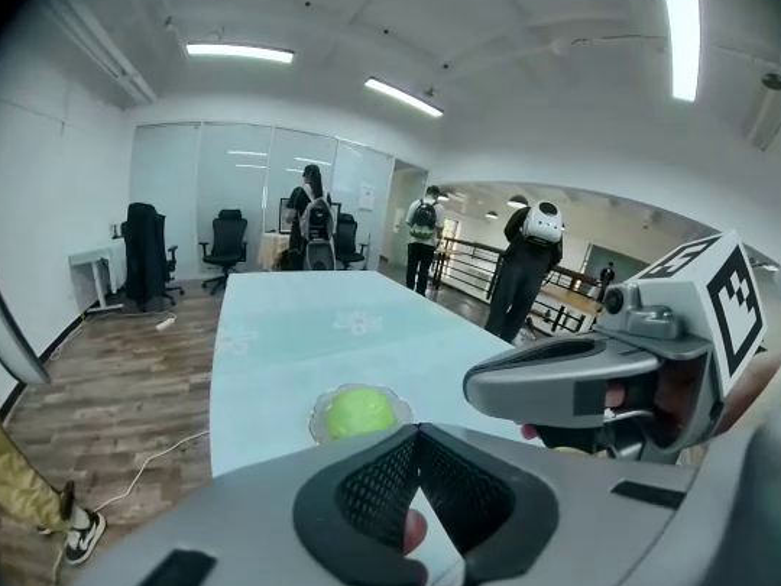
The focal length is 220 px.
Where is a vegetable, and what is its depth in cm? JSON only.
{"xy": [360, 413], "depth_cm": 28.6}
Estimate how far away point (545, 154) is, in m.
2.571
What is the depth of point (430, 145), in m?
3.931
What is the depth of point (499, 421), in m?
0.373
